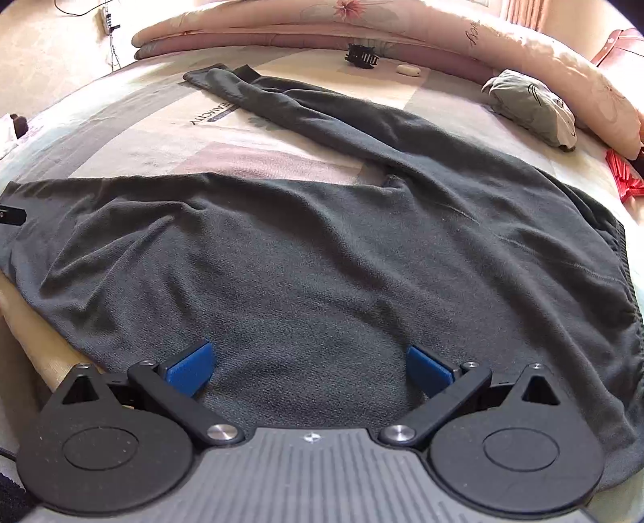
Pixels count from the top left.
Prompt: Camera distance of the surface at (338, 167)? Reply in plain English.
Response: Close to 26.0 centimetres.

Prompt: the surface at (349, 401) further from lens than the surface at (343, 151)
Answer yes or no.
Response: No

Prompt: How far away does the surface at (425, 31) sit from the point where this was shot? Reply in plain English.
Response: I'd say 51.6 centimetres.

Prompt: The surface at (419, 130) further away than the surface at (253, 336)? Answer yes or no.
Response: Yes

Prompt: Tell me the distance from the camera to the surface at (258, 459). Reply in plain English.
Response: About 4.9 centimetres.

